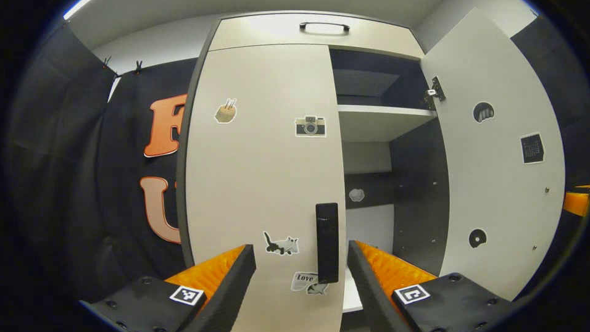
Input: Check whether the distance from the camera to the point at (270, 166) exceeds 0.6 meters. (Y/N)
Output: N
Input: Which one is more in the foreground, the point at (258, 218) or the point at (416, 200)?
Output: the point at (258, 218)
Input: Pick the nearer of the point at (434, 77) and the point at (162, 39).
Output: the point at (434, 77)
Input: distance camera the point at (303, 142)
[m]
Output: 0.310 meters
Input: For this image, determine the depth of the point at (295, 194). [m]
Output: 0.297 meters
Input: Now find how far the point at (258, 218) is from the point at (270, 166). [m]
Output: 0.093 meters
